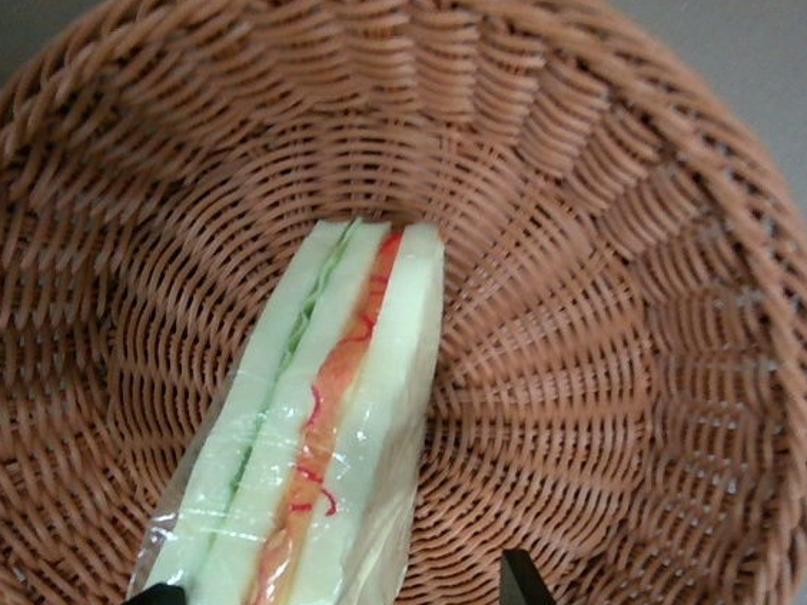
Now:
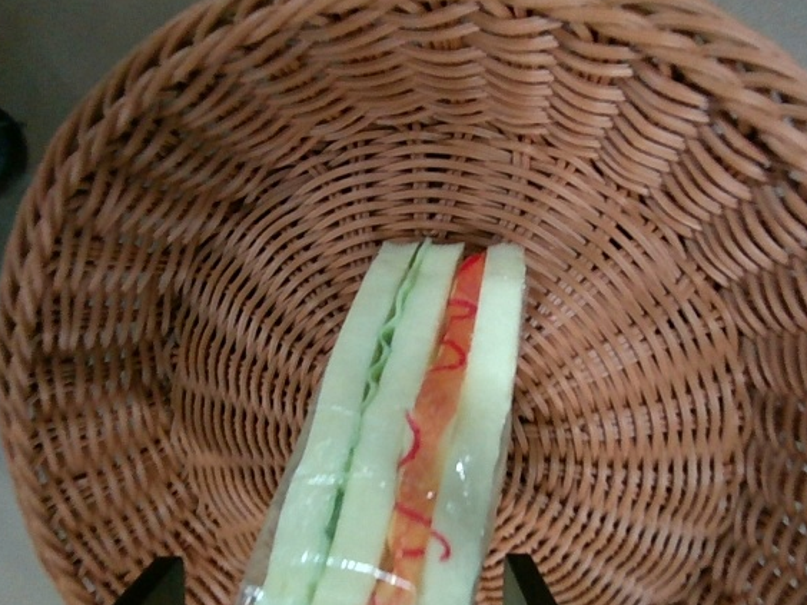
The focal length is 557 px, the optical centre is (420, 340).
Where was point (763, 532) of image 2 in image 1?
[669, 481]
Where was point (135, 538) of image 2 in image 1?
[69, 524]
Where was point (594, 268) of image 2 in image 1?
[517, 244]
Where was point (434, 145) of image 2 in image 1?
[369, 130]
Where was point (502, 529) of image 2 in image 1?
[438, 492]
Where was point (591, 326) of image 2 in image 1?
[516, 298]
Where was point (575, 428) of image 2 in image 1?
[504, 392]
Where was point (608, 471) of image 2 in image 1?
[534, 432]
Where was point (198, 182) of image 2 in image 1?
[137, 161]
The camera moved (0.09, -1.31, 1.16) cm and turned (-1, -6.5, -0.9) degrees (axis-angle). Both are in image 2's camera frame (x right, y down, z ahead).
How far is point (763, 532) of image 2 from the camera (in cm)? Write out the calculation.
Same point in image 1: (669, 481)
Lens distortion: small
With the camera's turn undone = (669, 481) rotated by (1, 6.5, 0.9) degrees = (746, 483)
Disparity in y = 483 - 532 = -49 px
Pixels from centre = 483 - 340 = 143 px
Depth = (focal length · move down - pixels from centre · move ahead) / disparity = (557 · (-1.31) - 143 · 1.16) / (-49) = (-729.67 - 165.88) / (-49) = -895.55 / (-49) = 18.3 cm
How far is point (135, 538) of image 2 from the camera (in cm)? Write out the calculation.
Same point in image 1: (69, 524)
Lens distortion: small
With the camera's turn undone = (69, 524) rotated by (1, 6.5, 0.9) degrees = (151, 498)
Disparity in y = 498 - 538 = -40 px
Pixels from centre = 498 - 340 = 158 px
Depth = (focal length · move down - pixels from centre · move ahead) / disparity = (557 · (-1.31) - 158 · 1.16) / (-40) = (-729.67 - 183.28) / (-40) = -912.95 / (-40) = 22.8 cm
